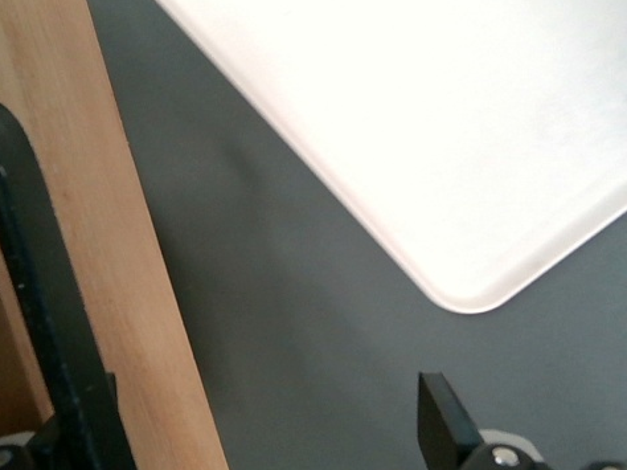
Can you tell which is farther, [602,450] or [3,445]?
[602,450]

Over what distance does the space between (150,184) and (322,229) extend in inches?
5.72

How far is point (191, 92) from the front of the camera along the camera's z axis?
15.07 inches

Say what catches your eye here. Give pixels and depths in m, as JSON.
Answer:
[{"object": "handle", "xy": [24, 235], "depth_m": 0.102}]

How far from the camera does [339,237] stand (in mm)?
383

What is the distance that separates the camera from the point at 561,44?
32.3 centimetres

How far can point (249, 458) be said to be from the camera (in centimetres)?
44.0

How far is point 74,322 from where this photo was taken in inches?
4.43

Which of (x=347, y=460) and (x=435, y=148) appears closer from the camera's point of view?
(x=435, y=148)

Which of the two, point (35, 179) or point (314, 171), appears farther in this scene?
point (314, 171)

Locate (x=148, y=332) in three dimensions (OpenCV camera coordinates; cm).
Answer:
(-6.7, 4.0, 20.7)

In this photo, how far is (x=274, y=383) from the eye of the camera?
0.420m

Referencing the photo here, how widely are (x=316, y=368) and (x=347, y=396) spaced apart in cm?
3.2

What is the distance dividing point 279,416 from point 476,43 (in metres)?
0.321

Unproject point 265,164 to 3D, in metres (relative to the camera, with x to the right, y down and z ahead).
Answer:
(-0.037, -0.053, 0.383)

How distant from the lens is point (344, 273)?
38.8cm

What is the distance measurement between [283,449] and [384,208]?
0.721ft

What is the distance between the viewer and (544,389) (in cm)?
37.5
